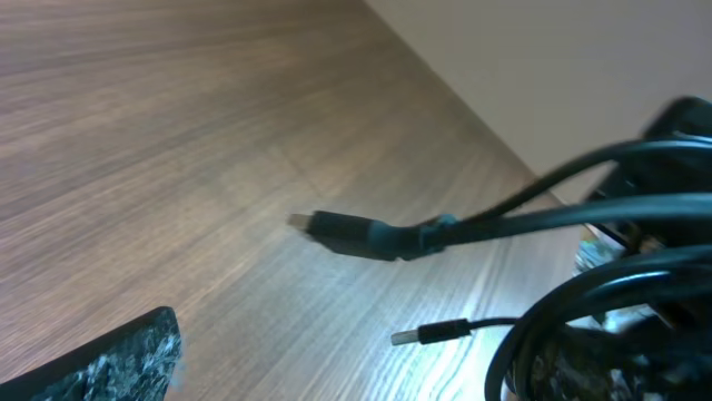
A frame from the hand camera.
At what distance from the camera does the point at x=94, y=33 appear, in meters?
approximately 0.400 meters

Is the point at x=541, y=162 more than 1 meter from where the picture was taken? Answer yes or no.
no

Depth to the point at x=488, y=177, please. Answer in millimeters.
approximately 676 millimeters

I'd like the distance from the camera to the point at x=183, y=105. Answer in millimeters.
approximately 414 millimeters

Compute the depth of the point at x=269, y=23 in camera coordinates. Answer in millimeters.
approximately 571 millimeters

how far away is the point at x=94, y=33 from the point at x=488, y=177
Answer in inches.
approximately 24.7 inches

